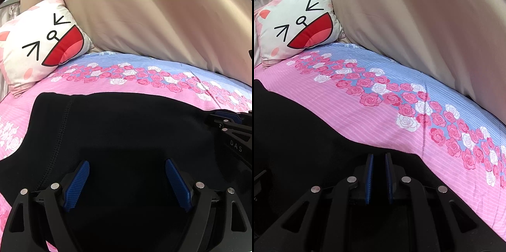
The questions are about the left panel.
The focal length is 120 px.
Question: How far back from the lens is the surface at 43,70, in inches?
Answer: approximately 12in

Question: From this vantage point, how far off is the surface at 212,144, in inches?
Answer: approximately 5in

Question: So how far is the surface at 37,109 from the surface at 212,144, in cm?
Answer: approximately 25cm

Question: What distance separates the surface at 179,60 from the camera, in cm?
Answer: approximately 34cm

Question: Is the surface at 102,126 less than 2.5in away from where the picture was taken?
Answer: no

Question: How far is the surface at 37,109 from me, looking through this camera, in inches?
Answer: approximately 6in

